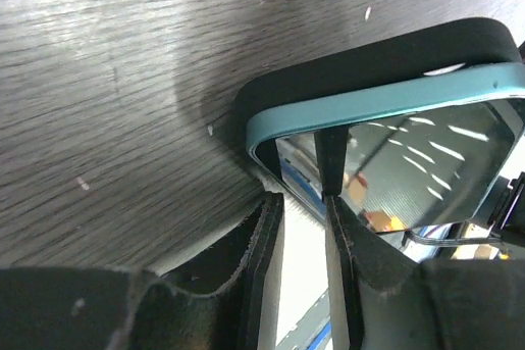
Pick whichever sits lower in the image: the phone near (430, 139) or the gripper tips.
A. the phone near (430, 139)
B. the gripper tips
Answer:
B
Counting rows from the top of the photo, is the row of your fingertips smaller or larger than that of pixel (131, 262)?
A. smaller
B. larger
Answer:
A
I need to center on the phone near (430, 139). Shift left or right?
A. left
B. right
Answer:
B
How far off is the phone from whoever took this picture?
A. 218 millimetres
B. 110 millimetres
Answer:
B
